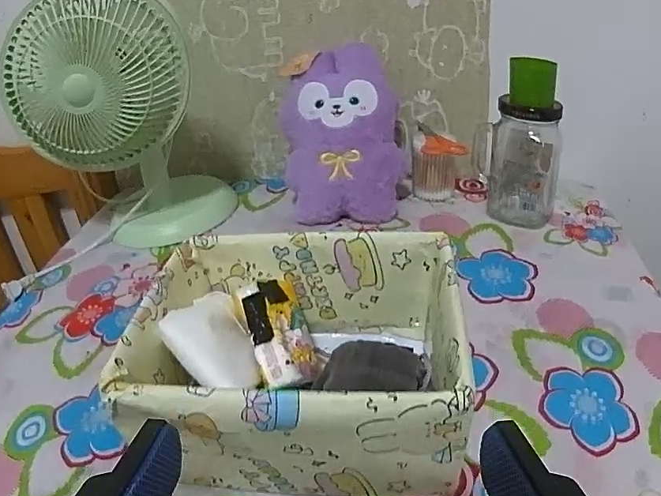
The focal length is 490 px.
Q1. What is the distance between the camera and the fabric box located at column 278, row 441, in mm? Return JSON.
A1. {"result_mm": 237}

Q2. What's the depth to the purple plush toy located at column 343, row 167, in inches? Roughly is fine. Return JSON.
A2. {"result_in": 20}

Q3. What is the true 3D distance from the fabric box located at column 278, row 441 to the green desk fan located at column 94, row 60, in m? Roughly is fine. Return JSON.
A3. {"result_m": 0.38}

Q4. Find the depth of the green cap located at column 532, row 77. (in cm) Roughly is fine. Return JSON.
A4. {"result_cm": 43}

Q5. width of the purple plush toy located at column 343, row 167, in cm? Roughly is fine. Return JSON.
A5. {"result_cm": 12}

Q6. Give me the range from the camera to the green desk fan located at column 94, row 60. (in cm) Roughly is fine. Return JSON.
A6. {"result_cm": 38}

